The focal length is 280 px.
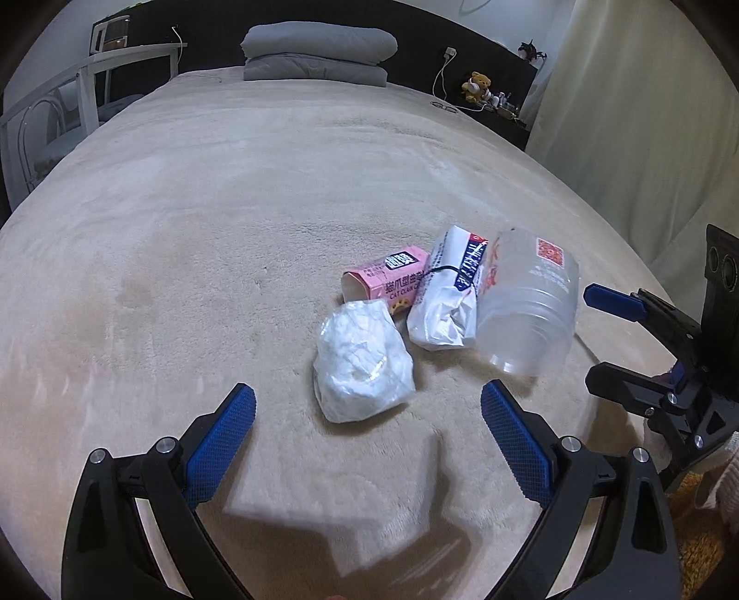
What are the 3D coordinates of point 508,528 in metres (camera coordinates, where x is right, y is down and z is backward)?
(0.081, 0.131, -0.117)

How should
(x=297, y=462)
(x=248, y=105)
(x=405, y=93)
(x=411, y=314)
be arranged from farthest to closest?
(x=405, y=93)
(x=248, y=105)
(x=411, y=314)
(x=297, y=462)

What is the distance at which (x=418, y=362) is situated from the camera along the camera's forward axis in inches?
6.57

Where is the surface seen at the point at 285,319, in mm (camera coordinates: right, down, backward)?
(-50, 6, -161)

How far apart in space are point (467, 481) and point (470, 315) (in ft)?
0.30

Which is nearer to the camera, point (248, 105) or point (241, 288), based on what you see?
point (241, 288)

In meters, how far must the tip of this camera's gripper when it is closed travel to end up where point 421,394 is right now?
0.04

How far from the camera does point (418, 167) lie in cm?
33.9

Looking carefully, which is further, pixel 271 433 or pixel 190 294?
pixel 190 294

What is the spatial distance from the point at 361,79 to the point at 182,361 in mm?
1332

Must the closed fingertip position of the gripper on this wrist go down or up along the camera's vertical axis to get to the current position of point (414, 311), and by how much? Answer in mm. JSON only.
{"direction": "up", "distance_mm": 33}

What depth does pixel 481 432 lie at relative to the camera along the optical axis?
148 mm

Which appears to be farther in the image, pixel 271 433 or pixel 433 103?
pixel 433 103

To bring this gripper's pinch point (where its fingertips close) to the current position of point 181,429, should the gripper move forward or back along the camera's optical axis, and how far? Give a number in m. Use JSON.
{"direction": "back", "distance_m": 0.022}

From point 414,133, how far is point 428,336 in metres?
0.45

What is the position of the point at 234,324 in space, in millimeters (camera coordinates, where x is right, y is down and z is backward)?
(-77, 9, -149)

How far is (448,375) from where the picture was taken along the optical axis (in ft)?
0.54

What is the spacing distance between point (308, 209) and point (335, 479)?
7.72 inches

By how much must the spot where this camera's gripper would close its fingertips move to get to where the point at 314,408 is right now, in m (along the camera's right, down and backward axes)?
(-0.028, 0.016, -0.006)

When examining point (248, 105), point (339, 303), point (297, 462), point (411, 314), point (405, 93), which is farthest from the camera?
point (405, 93)

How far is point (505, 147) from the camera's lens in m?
0.81

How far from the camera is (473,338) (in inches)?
5.83

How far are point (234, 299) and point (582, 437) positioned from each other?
0.26 meters

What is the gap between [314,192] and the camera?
0.24 m

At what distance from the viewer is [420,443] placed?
139 mm

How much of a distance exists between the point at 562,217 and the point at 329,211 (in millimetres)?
497

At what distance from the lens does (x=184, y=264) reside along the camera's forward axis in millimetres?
157
